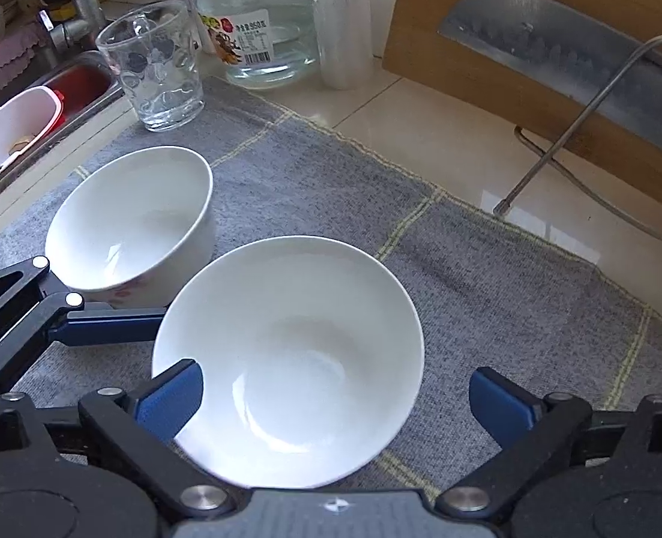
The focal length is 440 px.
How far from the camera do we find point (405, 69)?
269 mm

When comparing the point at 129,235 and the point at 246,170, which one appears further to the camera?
the point at 246,170

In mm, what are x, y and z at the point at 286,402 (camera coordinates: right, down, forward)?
(-20, 60, 195)

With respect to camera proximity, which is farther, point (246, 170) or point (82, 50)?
point (82, 50)

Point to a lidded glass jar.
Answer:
[259,21]

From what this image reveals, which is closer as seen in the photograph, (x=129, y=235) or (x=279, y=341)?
(x=279, y=341)

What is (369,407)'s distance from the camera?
17.6 cm

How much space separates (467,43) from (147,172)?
21.4cm

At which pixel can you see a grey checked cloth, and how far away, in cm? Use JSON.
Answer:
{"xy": [328, 190], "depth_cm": 28.8}

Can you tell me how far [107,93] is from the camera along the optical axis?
409 mm

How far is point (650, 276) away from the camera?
8.87 inches

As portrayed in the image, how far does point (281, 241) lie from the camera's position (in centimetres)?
20.3

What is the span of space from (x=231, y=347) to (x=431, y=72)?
7.96 inches

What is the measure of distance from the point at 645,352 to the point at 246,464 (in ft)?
0.701

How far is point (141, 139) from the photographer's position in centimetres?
35.5

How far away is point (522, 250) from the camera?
0.810 feet

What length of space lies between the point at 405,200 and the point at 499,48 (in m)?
0.111

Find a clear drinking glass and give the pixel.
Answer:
(154,66)

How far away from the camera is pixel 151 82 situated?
1.036 feet

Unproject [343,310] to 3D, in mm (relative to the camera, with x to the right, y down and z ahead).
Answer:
(6, 19, 203)
